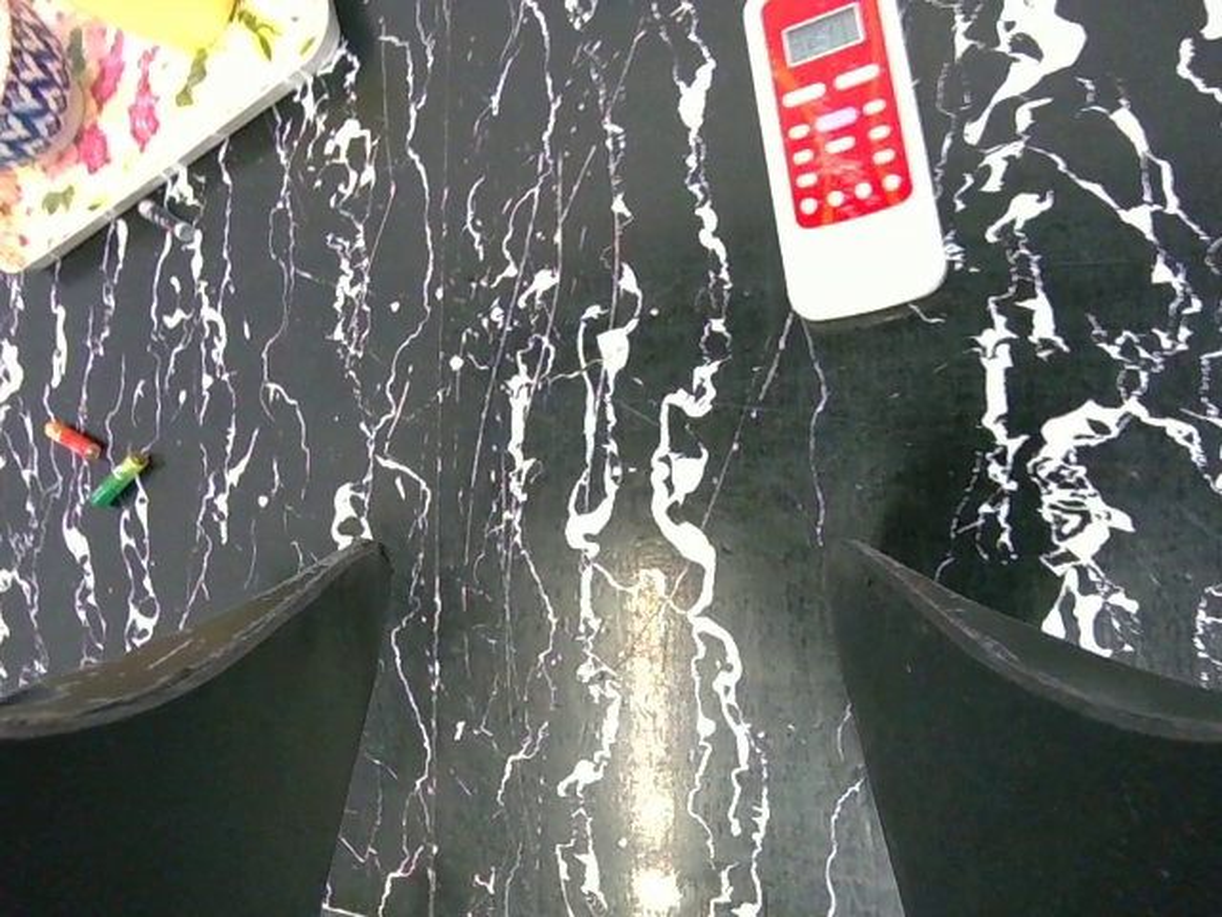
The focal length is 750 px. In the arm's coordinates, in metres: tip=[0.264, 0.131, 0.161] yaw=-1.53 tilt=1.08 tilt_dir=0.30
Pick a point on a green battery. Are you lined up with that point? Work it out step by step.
Green battery: at (128, 469)
Spot straight below the gripper: (785, 568)
Error right in the image ≈ -0.368 m
Error up in the image ≈ 0.062 m
Image right, in the arm's axes = (cos(yaw), sin(yaw)) = (cos(-1.53), sin(-1.53)) = (0.041, -0.999)
Image up, in the arm's axes = (-sin(yaw), cos(yaw)) = (0.999, 0.041)
Move = error right * image right + error up * image up = -0.368 * (0.041, -0.999) + 0.062 * (0.999, 0.041) = (0.047, 0.370) m
Goal = tip + move = (0.264, 0.131) + (0.047, 0.370) = (0.311, 0.501) m
Distance to move = sqrt(0.047^2 + 0.370^2) = 0.373 m
Lined up (within 0.02 m)? 0.373 >= 0.02, so no
